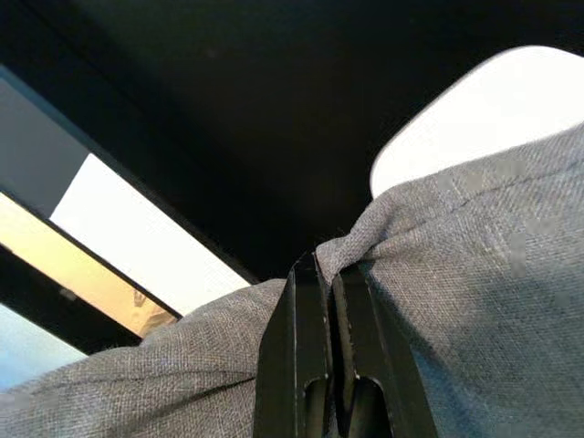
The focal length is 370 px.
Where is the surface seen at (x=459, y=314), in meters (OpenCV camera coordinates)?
(0.042, 0.025, 0.094)

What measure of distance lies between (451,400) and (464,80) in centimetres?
49.3

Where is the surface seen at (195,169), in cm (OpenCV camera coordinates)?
(-21.5, -10.1, 82.5)

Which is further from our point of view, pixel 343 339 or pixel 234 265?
pixel 234 265

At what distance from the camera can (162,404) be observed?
92 mm

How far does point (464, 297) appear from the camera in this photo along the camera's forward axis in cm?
9.3

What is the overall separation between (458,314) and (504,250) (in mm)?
20

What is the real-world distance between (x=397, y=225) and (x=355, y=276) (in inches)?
0.81

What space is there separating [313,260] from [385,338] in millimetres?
30

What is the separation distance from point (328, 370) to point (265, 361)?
0.01 metres

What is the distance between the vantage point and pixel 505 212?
3.55 inches

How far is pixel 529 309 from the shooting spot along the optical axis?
0.09m

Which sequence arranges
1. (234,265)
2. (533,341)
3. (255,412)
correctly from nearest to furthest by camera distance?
(255,412)
(533,341)
(234,265)

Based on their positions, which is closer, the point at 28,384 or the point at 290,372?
the point at 290,372

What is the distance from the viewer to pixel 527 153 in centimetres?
9.4

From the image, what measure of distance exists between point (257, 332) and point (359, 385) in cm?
4.3

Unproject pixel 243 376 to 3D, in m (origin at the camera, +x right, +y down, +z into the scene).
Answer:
(-0.013, 0.043, 0.097)

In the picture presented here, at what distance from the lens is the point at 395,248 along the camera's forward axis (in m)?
0.10

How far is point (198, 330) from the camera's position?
104 mm

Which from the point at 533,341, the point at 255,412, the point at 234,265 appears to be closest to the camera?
the point at 255,412

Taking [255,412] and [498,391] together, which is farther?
[498,391]

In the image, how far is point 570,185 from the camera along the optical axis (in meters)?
0.09

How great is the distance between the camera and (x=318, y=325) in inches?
3.10
